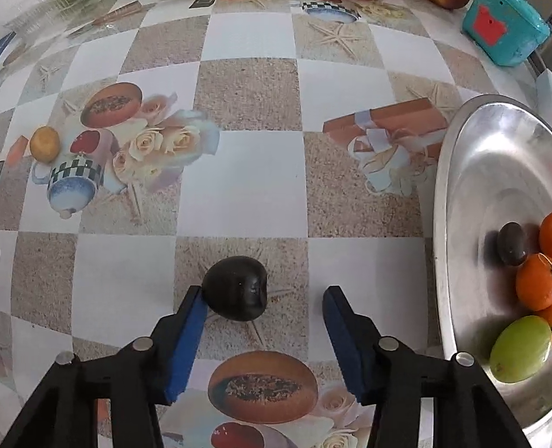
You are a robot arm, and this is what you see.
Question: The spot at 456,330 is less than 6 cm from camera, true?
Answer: no

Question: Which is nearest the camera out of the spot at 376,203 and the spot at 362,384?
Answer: the spot at 362,384

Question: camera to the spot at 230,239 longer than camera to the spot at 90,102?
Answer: no

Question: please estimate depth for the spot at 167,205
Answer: 13.7 cm

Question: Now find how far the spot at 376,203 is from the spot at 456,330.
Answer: 8.9 cm

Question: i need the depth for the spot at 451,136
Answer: 11.6 cm

